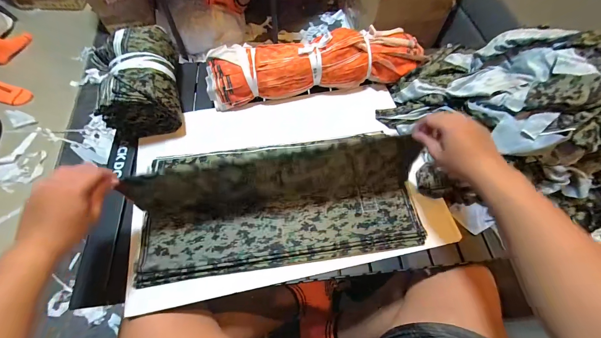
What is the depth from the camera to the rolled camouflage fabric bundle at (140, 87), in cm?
61.6
